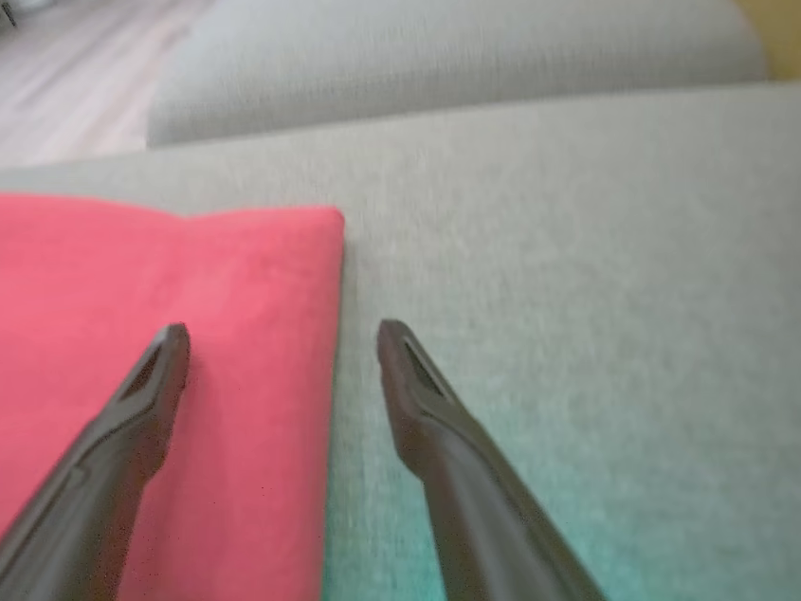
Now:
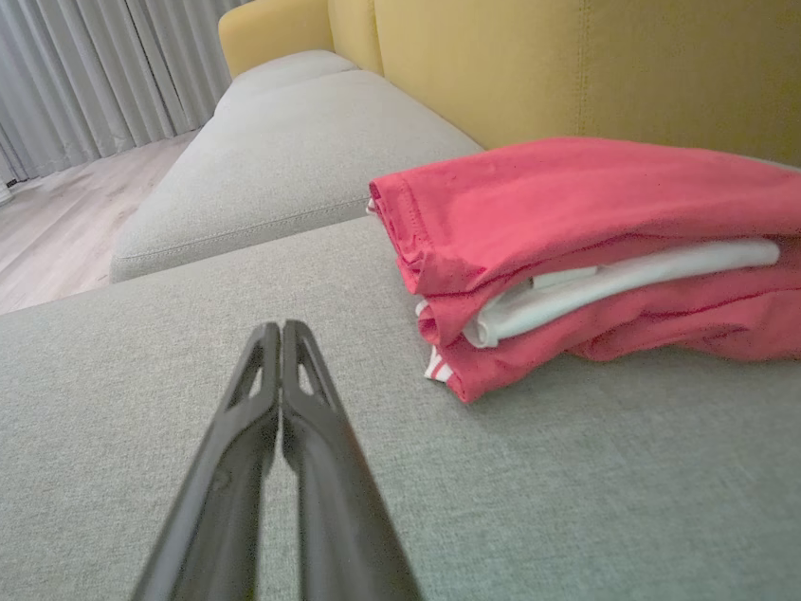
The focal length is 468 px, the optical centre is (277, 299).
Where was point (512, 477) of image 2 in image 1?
out of view
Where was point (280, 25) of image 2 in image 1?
out of view
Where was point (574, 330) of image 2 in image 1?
out of view
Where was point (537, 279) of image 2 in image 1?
out of view
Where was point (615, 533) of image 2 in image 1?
out of view
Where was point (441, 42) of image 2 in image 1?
out of view
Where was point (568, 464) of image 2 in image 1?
out of view
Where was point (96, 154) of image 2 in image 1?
out of view
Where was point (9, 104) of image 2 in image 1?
out of view
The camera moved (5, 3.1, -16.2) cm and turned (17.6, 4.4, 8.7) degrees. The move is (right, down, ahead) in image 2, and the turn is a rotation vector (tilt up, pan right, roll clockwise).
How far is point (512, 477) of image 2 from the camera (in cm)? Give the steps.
In image 1: out of view, so can't triangulate
Depth by eye ≈ 17.1 cm
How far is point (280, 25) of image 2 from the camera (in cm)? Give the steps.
In image 1: out of view, so can't triangulate
Depth by eye ≈ 246.7 cm
